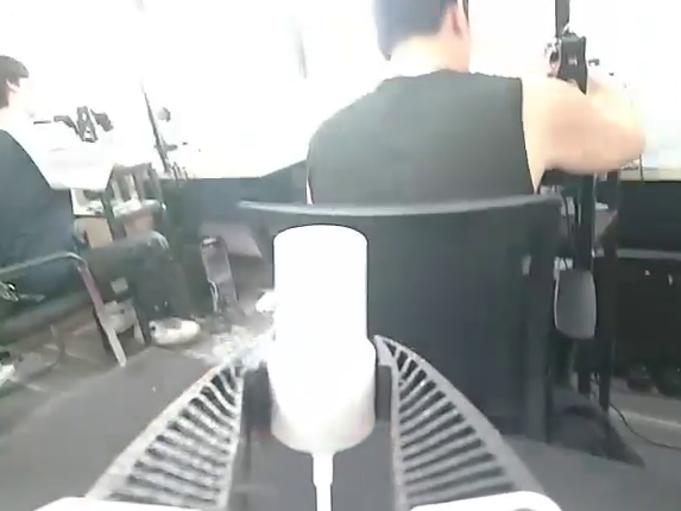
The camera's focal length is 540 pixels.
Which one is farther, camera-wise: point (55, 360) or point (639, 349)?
Point (55, 360)
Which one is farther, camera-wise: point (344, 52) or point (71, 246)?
Point (344, 52)
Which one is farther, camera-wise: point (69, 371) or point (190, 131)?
Point (190, 131)
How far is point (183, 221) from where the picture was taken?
2.38 m
